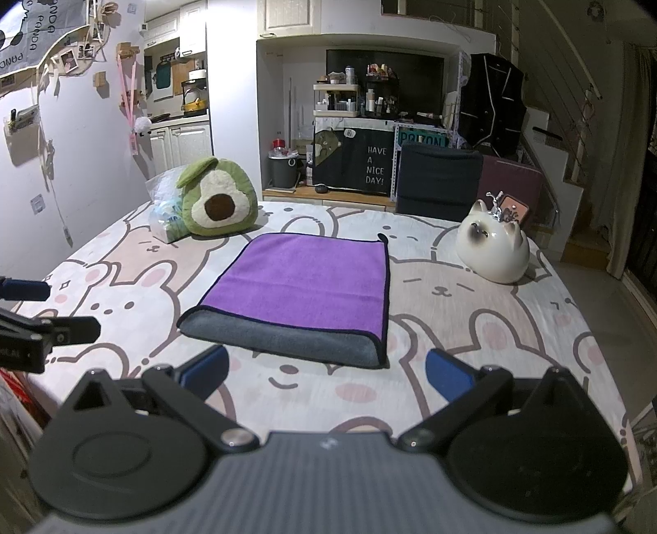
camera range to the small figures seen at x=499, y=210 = 19.9 inches
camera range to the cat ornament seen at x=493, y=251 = 19.5 inches
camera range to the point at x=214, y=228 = 24.6 inches
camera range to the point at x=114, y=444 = 1.8 inches
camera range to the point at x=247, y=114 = 78.1 inches
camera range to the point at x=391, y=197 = 86.1 inches
